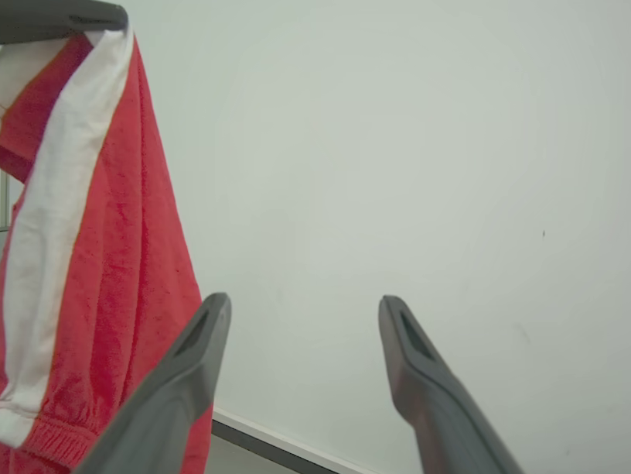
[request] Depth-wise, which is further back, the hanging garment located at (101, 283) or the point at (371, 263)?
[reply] the point at (371, 263)
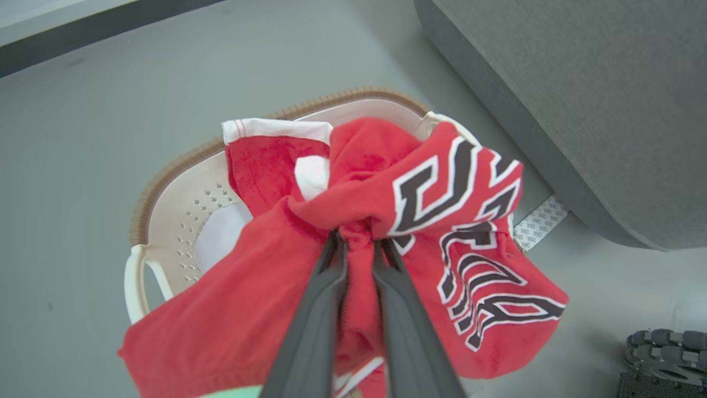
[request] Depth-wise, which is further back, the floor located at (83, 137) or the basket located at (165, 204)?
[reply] the floor
